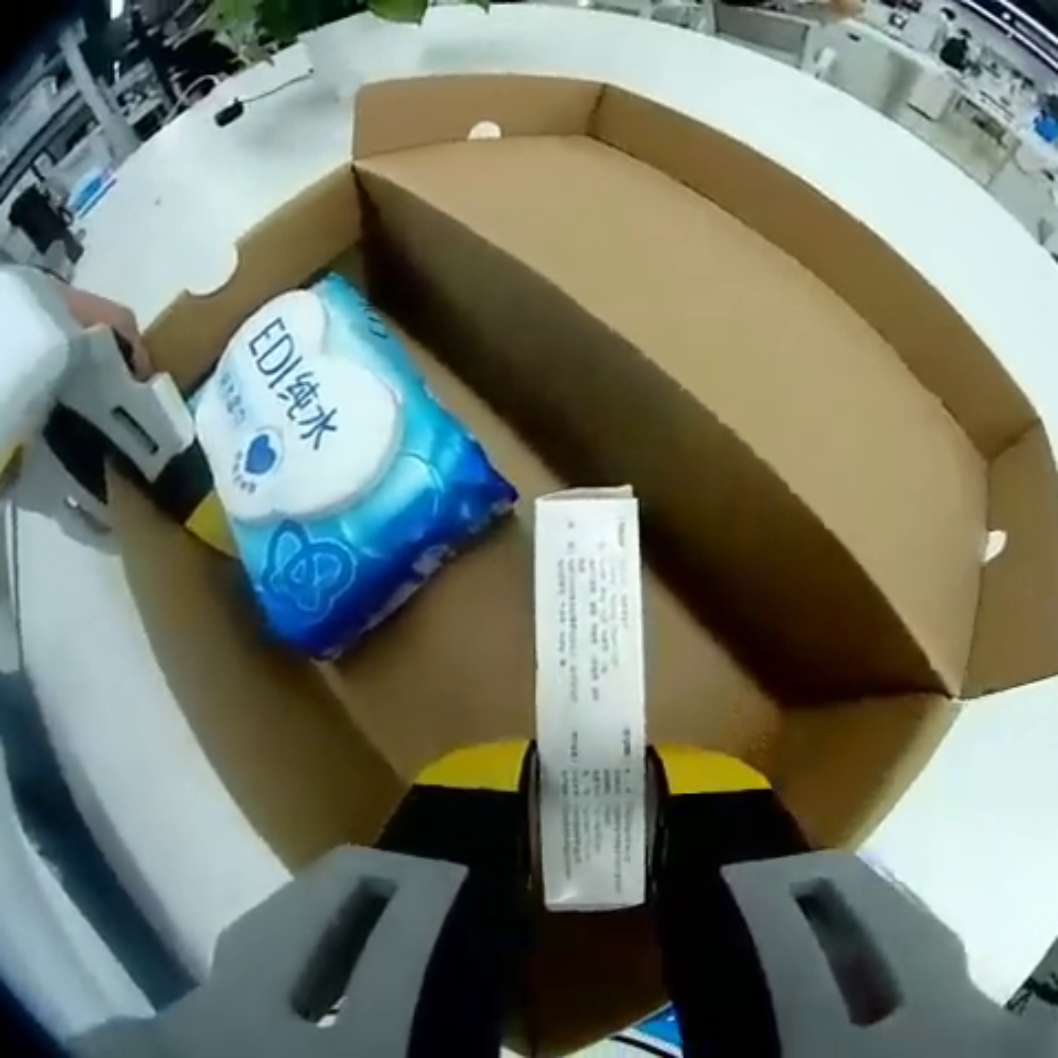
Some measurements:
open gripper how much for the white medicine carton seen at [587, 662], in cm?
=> Best guess: 2.8 centimeters.
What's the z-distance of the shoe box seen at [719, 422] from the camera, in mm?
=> The shoe box seen at [719, 422] sits about 102 millimeters away.
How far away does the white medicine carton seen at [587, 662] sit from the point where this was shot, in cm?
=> The camera is 11.6 centimeters from the white medicine carton seen at [587, 662].
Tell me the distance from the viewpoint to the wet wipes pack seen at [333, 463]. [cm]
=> I'd say 13.0 centimeters.
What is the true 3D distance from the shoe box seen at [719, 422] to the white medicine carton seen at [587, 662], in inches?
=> Roughly 2.7 inches in a straight line.
